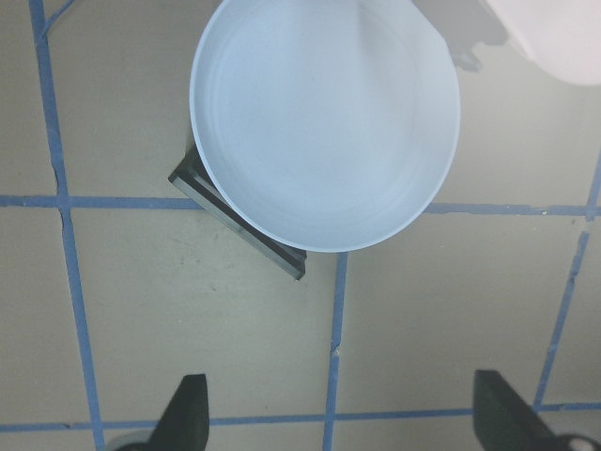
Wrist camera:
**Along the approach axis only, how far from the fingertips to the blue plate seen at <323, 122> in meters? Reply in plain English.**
The forward offset of the blue plate seen at <323, 122> from the gripper's fingertips along the approach axis is 0.185 meters.

